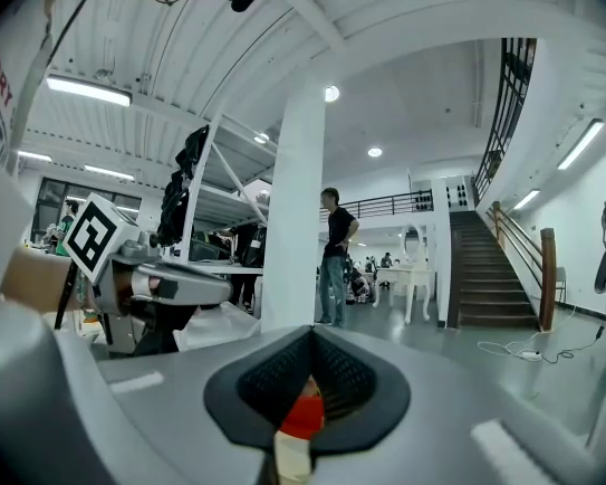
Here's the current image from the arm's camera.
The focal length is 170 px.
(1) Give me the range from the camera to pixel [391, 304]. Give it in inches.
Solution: Roughly 116.3 inches.
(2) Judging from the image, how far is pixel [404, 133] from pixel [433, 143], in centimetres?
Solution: They're about 118.5 centimetres apart.
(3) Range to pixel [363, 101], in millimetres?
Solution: It's roughly 3809 millimetres from the lens.
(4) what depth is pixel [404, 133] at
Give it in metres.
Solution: 4.630 metres or so.
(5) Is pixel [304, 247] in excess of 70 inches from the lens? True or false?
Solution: False.
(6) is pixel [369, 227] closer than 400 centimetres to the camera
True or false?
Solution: False.
